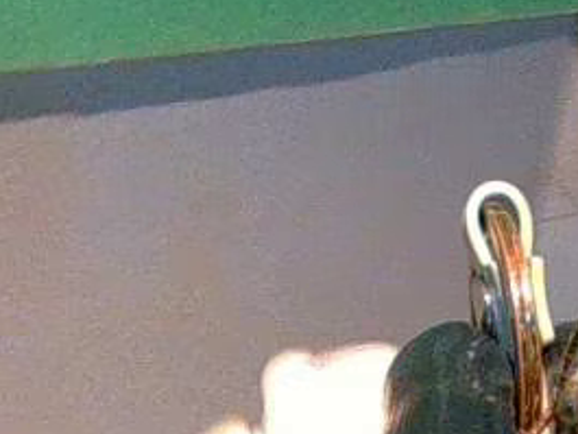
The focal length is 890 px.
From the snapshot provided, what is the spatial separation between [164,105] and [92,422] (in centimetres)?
22.9

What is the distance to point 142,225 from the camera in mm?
517

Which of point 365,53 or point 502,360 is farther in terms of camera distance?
point 365,53

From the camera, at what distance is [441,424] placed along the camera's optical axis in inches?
2.79

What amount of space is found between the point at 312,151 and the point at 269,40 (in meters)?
0.074

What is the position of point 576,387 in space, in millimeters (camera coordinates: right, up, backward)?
(26, -15, -77)

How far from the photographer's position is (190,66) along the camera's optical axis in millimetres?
472

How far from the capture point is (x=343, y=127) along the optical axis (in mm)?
513

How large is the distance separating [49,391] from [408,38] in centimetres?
30.4

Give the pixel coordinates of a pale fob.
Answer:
(502, 214)

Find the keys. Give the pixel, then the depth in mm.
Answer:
(504, 264), 95 mm

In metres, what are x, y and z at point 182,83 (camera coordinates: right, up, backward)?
(-0.052, 0.066, -0.476)

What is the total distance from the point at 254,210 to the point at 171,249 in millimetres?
52

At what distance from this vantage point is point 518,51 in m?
0.514

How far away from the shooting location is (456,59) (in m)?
0.508

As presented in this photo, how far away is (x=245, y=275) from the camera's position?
0.553m

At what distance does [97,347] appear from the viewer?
1.829 feet

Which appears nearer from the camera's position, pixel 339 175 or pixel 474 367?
pixel 474 367
